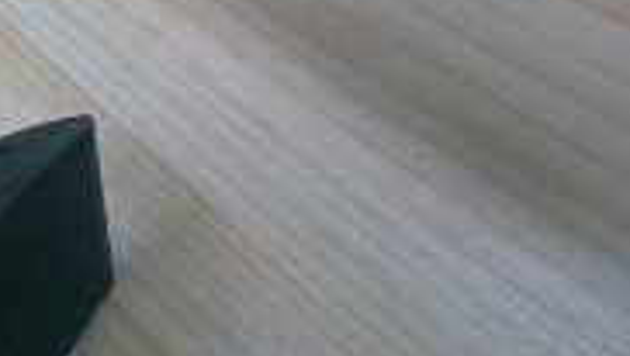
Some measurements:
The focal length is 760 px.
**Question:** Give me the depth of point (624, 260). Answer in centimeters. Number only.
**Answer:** 10

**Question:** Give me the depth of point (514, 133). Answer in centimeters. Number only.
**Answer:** 11

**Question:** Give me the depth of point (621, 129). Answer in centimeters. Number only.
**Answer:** 11

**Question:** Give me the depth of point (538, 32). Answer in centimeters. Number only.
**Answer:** 11

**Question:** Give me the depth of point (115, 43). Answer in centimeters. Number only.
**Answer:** 12

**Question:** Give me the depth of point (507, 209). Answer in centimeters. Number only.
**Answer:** 10

